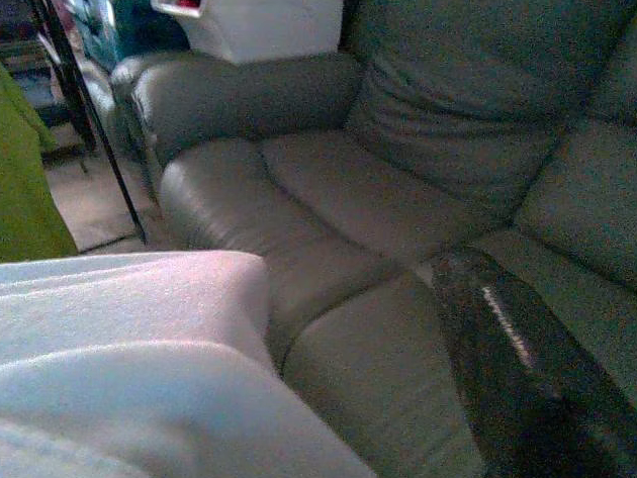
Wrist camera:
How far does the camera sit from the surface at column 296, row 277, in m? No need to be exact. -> The surface at column 296, row 277 sits about 0.60m away.
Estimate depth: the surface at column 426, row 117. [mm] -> Close to 848mm.
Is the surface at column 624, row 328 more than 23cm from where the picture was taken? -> yes
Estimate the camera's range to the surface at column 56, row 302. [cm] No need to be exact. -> Roughly 9cm from the viewpoint.
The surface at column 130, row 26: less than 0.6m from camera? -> no
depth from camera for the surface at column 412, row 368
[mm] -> That's 492mm.
